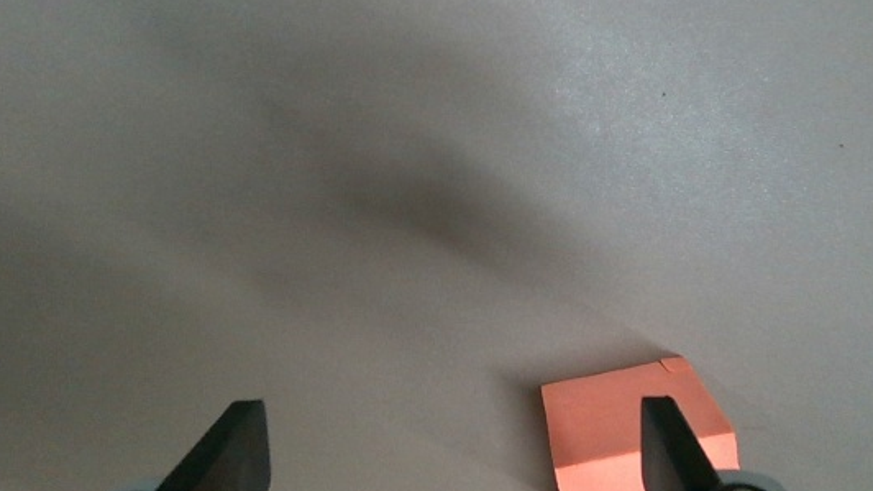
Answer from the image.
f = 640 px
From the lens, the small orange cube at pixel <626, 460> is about 0.21 m away.
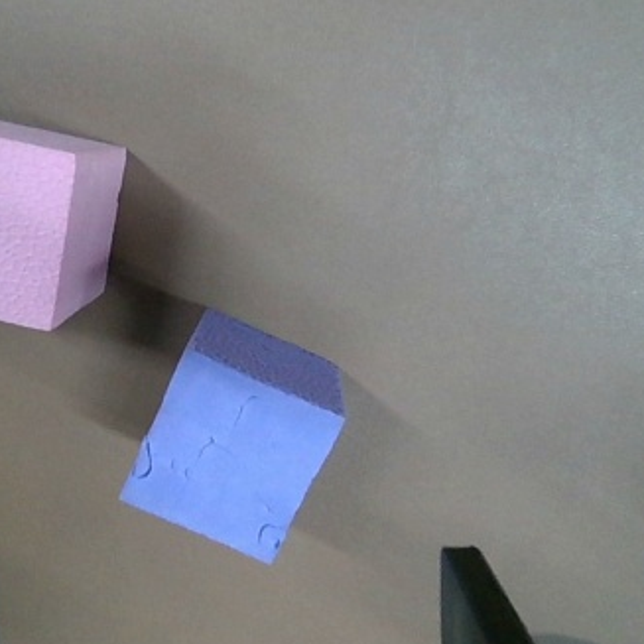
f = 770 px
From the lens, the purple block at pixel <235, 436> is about 0.26 m away.
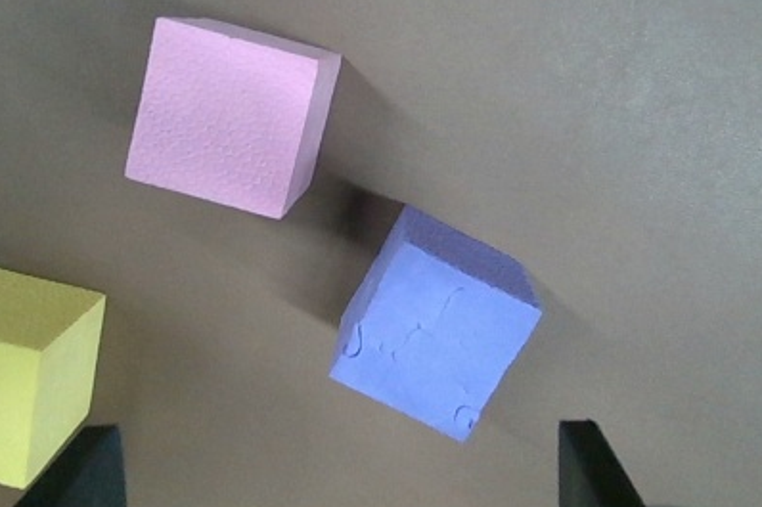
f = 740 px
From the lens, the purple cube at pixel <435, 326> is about 0.28 m away.
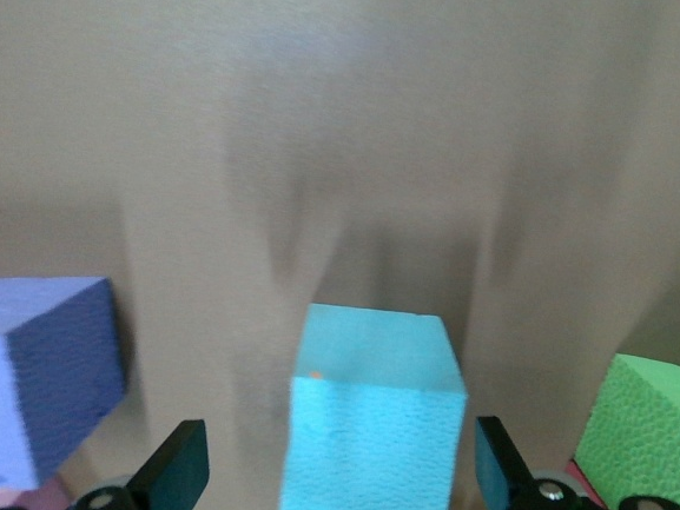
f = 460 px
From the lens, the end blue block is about 0.14 m away.
